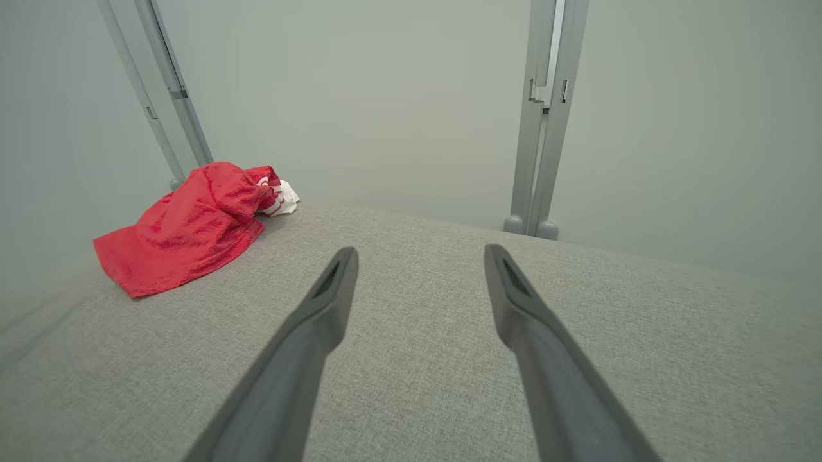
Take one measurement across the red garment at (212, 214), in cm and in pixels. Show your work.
Actual size ≈ 21.8 cm
Endpoints: (117, 282), (273, 172)
Apparent size = √((273 − 117)² + (282 − 172)²) = 191 px
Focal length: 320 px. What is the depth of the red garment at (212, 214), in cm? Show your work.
Depth = focal length × actual size ÷ apparent size = 320 × 21.8 ÷ 191 = 36.5 cm
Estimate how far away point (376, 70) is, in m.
0.637
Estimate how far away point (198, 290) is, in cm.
30.8
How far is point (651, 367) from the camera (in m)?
0.207
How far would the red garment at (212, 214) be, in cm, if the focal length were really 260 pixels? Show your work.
Depth = focal length × actual size ÷ apparent size = 260 × 21.8 ÷ 191 = 29.7 cm
